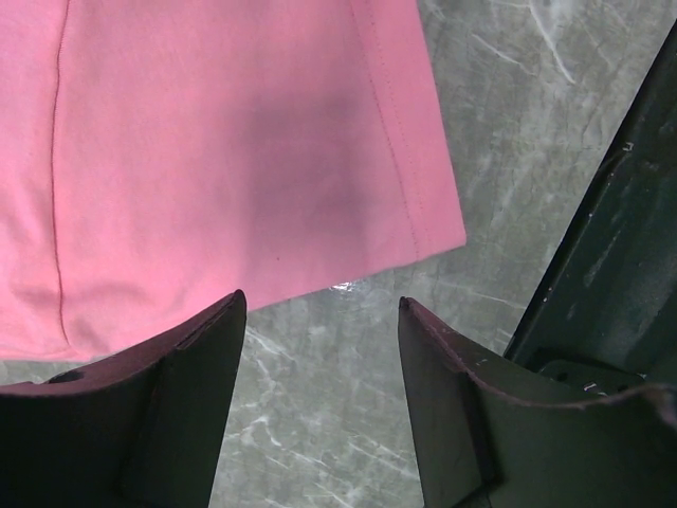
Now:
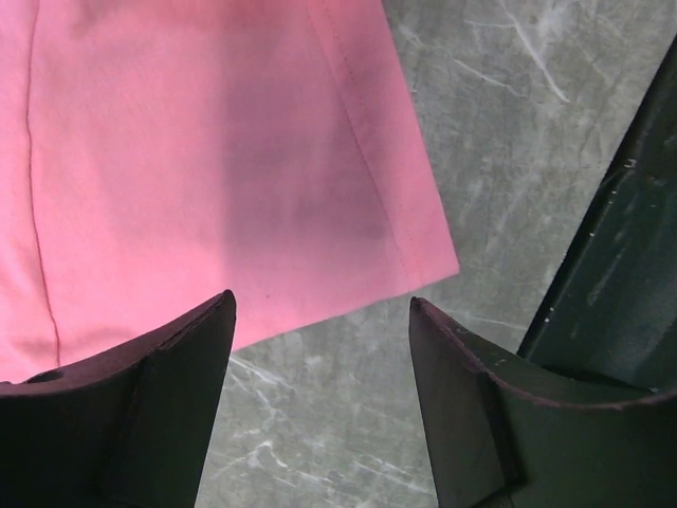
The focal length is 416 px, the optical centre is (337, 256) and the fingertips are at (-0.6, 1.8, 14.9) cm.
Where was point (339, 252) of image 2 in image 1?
[352, 217]
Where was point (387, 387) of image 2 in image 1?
[388, 363]
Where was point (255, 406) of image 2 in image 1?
[254, 378]
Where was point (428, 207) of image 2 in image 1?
[441, 180]
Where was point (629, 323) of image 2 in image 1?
[622, 306]
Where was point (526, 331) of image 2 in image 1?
[524, 310]
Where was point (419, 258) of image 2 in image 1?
[429, 228]
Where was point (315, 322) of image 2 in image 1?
[323, 289]
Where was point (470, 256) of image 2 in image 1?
[475, 230]
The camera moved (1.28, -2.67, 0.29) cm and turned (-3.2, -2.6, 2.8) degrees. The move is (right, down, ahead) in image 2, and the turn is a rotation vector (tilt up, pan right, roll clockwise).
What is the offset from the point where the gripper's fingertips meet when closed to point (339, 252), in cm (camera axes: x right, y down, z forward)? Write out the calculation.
Same point in image 1: (352, 217)
Lens distortion: small
With the camera's turn undone = (352, 217) rotated by (3.2, 2.6, -2.8) degrees = (369, 192)
Parallax in y = 192 − 252 = -60 px
Pixels from centre = 192 − 256 = -64 px
Depth = (focal length × move down − pixels from centre × move ahead) ÷ parallax = (416 × (-2.67) − (-64) × 0.29) ÷ (-60) = (-1110.72 − (-18.56)) ÷ (-60) = -1092.16 ÷ (-60) = 18.2 cm
Right of the camera = (x − centre x) × depth ÷ focal length = (339 − 337) × 18.2 ÷ 416 = 0.1 cm
Down from the camera = (y − centre y) × depth ÷ focal length = (252 − 256) × 18.2 ÷ 416 = -0.2 cm
Offset = (right, down, depth) − fingertips = (0.1, -0.2, 18.2) − (-0.6, 1.8, 14.9) = (0.7, -2.0, 3.3) cm
Between the fingers? no
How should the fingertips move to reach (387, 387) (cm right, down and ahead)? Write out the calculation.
Same point in image 1: (388, 363)
Lens distortion: small
With the camera's turn undone = (388, 363) rotated by (3.2, 2.6, -2.8) degrees = (411, 336)
Parallax in y = 336 − 387 = -51 px
Pixels from centre = 336 − 256 = 80 px
Depth = (focal length × move down − pixels from centre × move ahead) ÷ parallax = (416 × (-2.67) − 80 × 0.29) ÷ (-51) = (-1110.72 − 23.2) ÷ (-51) = -1133.92 ÷ (-51) = 22.2 cm
Right of the camera = (x − centre x) × depth ÷ focal length = (387 − 337) × 22.2 ÷ 416 = 2.7 cm
Down from the camera = (y − centre y) × depth ÷ focal length = (387 − 256) × 22.2 ÷ 416 = 7.0 cm
Offset = (right, down, depth) − fingertips = (2.7, 7.0, 22.2) − (-0.6, 1.8, 14.9) = (3.3, 5.2, 7.3) cm
Between the fingers? no
